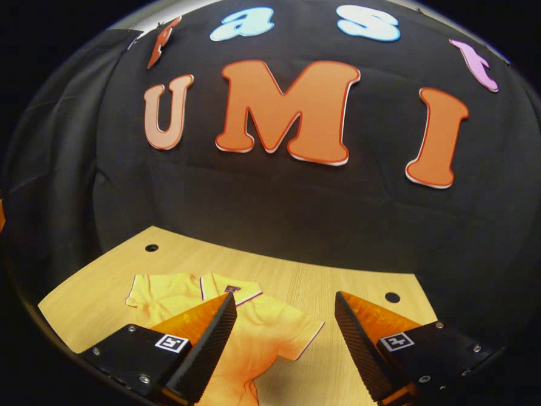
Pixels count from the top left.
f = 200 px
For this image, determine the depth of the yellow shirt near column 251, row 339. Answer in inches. Approx. 11.8 in
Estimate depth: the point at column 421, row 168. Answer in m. Approx. 0.381 m
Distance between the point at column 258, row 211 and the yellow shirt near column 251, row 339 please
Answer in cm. Approx. 39.8 cm
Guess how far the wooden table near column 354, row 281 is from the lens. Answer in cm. Approx. 51.3 cm
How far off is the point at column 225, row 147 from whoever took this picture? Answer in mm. Approx. 527 mm
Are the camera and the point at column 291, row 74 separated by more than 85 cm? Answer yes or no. No
